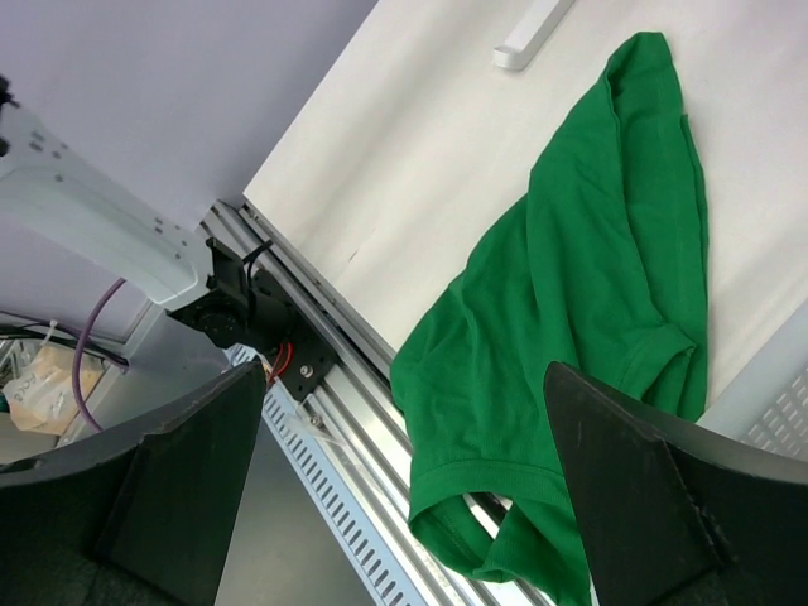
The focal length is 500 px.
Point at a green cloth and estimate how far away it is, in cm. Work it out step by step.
Location: (587, 277)
Endpoints: (474, 253), (704, 389)
Size in pixels = √((704 − 474)² + (389 − 253)²) = 267 px
Real size ≈ 20.7 cm
Distance = focal length × real size ÷ size in pixels = 500 × 20.7 ÷ 267 = 38.8 cm
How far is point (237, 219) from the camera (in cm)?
75.9
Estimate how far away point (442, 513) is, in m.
0.407
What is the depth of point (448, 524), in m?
0.402
